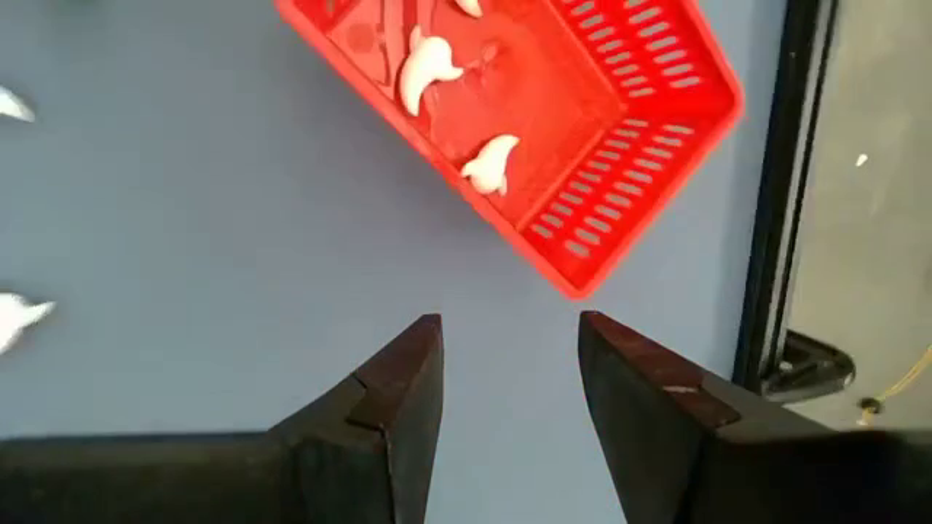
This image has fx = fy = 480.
1. To have my jaws aim straight at the red bin located at (524, 102), which way in my camera view: up or down?
up
